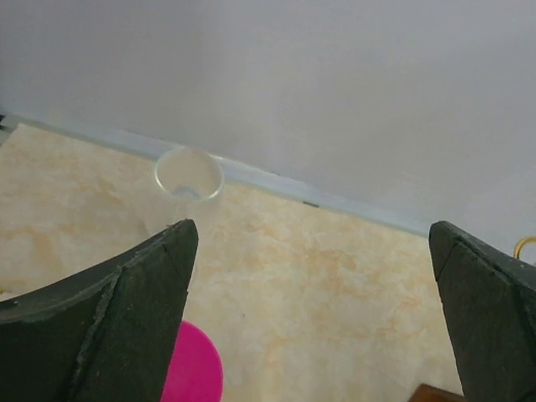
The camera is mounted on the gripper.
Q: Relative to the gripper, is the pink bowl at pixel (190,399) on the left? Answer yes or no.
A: Yes.
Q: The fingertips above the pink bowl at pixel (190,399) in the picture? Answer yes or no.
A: Yes.
